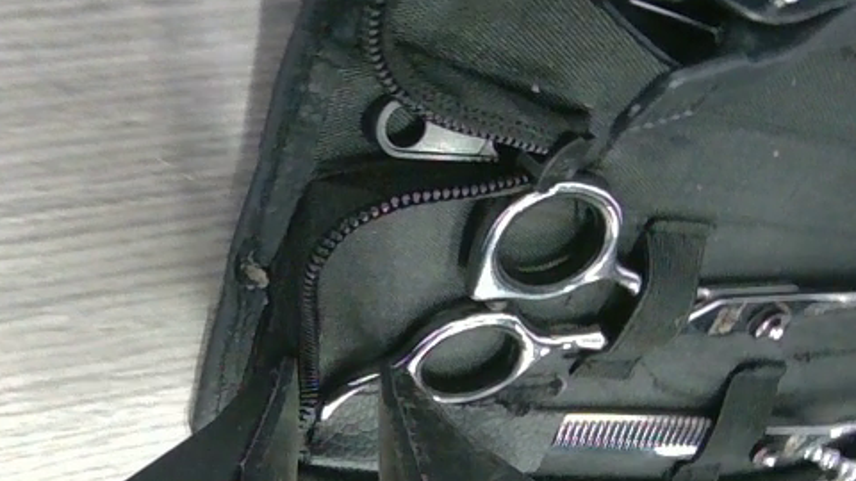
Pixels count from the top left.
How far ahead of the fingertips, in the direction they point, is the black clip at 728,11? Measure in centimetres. To be level with the black clip at 728,11, the gripper must still advance 2.4 cm.
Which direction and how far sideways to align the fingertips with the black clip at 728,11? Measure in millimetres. I need to move sideways to line up with the black clip at 728,11, and the move is 61 mm to the right.
